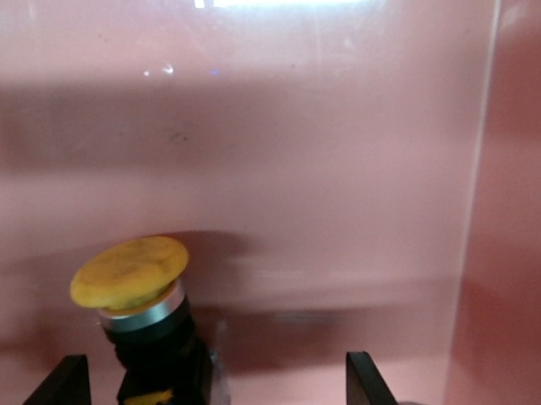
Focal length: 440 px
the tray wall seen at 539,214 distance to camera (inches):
4.9
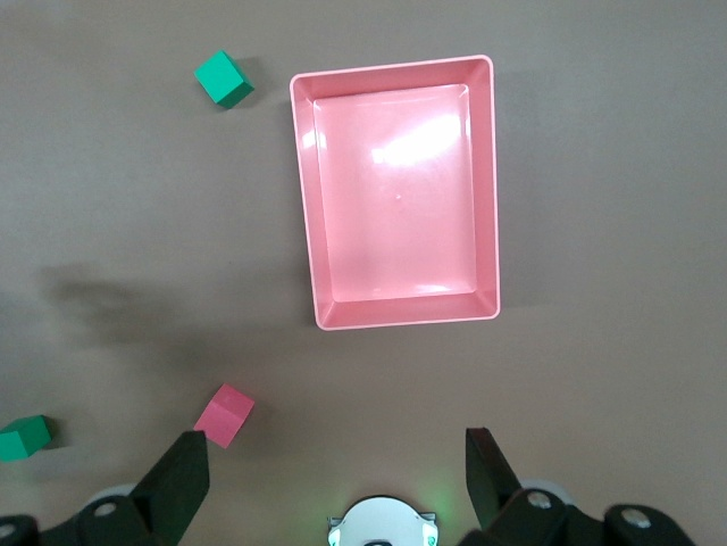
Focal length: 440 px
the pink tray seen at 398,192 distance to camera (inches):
25.2
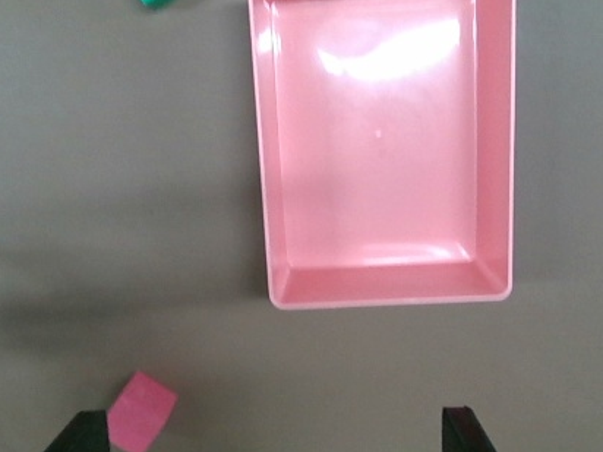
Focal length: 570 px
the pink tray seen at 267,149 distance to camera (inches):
22.5
